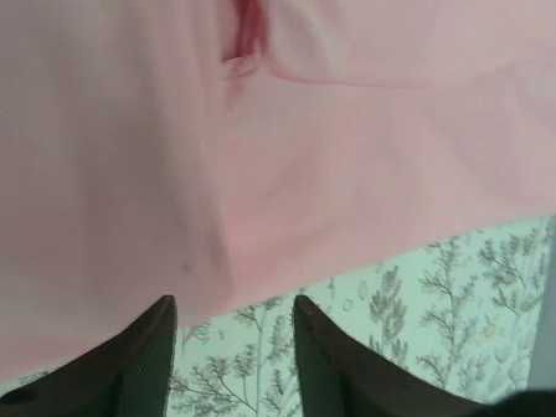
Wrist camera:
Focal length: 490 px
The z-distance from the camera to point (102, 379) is 7.8 centimeters.
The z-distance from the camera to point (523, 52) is 26.8 centimeters.
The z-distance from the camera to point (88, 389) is 7.3 centimeters.
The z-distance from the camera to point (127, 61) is 17.2 centimeters.
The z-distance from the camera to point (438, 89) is 24.7 centimeters.
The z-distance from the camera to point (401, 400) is 7.1 centimeters.
